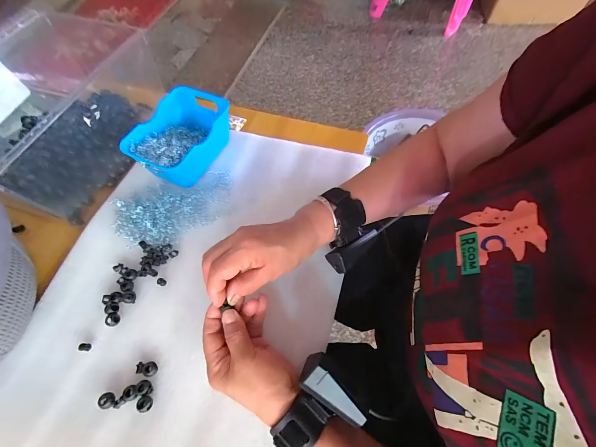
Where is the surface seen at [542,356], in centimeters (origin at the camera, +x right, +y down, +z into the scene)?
(12.8, 7.0, 14.5)

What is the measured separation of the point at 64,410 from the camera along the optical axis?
302 millimetres

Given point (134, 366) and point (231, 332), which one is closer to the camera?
point (231, 332)

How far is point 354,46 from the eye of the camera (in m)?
1.42

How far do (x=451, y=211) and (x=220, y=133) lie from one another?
351 millimetres

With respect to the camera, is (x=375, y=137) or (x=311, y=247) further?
(x=375, y=137)

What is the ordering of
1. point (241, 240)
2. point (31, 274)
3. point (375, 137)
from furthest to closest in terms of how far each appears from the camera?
1. point (375, 137)
2. point (31, 274)
3. point (241, 240)

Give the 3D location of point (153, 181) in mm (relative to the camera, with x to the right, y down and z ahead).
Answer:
(-228, -65, 454)

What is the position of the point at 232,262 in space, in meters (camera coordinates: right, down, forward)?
(-0.063, 0.038, 0.275)

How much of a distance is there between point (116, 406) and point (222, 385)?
13.2cm

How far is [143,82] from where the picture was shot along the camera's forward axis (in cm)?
55.6

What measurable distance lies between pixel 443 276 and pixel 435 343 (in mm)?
52

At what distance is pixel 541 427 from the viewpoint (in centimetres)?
14.4

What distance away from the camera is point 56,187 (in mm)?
438

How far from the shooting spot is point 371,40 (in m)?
1.44

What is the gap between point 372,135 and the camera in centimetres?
79.6

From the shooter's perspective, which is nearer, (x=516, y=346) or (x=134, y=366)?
(x=516, y=346)

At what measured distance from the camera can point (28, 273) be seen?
363 millimetres

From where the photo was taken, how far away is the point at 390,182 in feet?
1.11

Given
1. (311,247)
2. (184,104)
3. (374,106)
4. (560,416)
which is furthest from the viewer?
(374,106)

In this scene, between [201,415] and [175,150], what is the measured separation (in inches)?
13.29

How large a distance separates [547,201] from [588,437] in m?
0.12

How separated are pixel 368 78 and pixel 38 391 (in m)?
1.47
